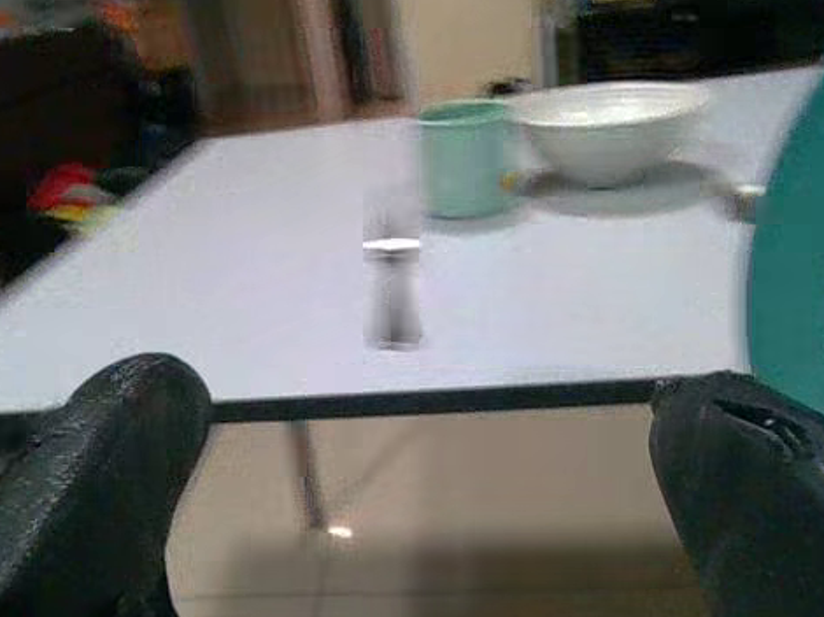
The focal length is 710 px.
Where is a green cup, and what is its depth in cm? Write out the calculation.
Pixel: (465, 134)
Edges: (423, 163), (510, 155)
Span in pixels = sqrt((510 - 423)**2 + (163 - 155)**2) = 87 px
True span ~ 6.6 cm
Distance = focal length * true span / span in pixels = 710 * 6.6 / 87 = 53.9 cm
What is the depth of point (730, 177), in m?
0.546
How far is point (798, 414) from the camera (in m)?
0.074
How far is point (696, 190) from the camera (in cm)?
53.5
